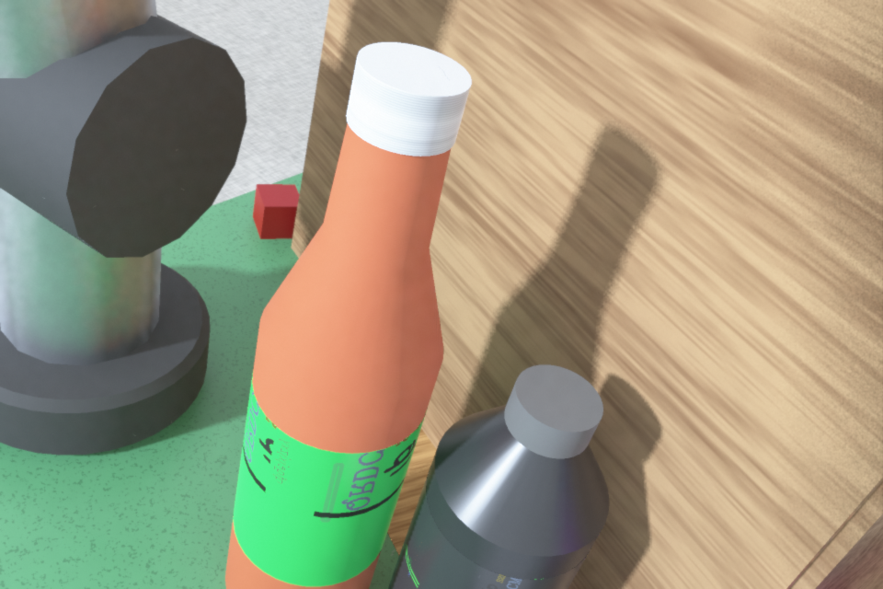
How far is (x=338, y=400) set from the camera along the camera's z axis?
0.249 m

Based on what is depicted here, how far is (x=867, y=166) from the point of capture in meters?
0.220

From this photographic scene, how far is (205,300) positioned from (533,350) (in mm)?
212

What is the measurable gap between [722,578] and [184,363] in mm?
245

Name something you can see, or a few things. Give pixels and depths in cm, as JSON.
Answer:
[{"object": "bottle", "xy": [511, 492], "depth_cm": 27.5}]

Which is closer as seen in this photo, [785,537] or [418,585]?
[785,537]

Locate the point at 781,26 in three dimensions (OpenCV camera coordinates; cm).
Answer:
(9.4, -7.4, 23.3)

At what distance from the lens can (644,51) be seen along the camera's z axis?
10.75 inches

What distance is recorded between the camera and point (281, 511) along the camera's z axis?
28.5 cm

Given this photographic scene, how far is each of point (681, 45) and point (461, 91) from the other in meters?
0.089

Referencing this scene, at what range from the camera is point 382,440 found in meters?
0.265

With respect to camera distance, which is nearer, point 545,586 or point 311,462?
point 311,462

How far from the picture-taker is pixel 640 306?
0.295 meters

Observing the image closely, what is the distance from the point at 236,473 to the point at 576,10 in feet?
0.816

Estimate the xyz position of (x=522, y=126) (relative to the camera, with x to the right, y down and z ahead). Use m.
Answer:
(0.032, -0.065, 0.328)

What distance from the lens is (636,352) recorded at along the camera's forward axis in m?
0.301

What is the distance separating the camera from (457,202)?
0.374 metres

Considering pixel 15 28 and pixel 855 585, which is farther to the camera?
pixel 855 585
